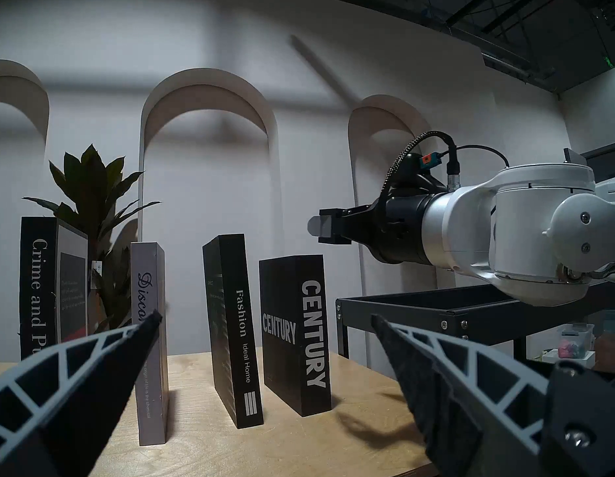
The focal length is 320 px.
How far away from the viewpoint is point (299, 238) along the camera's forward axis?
1879 mm

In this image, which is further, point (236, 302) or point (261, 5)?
point (261, 5)

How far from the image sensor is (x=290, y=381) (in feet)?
1.486

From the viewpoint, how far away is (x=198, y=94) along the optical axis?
6.382 feet

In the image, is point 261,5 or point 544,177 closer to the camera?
point 544,177

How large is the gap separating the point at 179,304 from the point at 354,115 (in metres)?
1.827

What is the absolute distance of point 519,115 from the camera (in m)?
3.344

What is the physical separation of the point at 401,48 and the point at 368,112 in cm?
60.8

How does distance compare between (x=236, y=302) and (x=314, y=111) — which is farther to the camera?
(x=314, y=111)

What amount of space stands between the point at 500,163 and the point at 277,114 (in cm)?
199.1

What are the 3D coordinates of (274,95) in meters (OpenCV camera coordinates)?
(-0.198, -0.893, 1.944)

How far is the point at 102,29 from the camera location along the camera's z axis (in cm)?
156.5

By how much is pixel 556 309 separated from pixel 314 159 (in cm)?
162.5

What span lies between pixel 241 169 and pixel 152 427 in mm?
1799

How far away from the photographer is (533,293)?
0.756 feet

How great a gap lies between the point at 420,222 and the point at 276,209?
165.7cm

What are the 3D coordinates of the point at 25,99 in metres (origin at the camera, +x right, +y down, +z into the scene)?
(-1.641, -0.828, 1.498)

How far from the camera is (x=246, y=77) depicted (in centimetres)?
188.7

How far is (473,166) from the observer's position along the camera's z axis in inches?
100.36

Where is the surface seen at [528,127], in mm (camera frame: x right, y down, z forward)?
(2469, -1214, 3376)

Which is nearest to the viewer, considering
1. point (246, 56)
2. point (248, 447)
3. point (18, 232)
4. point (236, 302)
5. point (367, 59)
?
point (248, 447)

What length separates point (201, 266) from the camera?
1.823 meters

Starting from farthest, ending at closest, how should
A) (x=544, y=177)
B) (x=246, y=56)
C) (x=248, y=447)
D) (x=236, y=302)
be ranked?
(x=246, y=56) → (x=236, y=302) → (x=248, y=447) → (x=544, y=177)
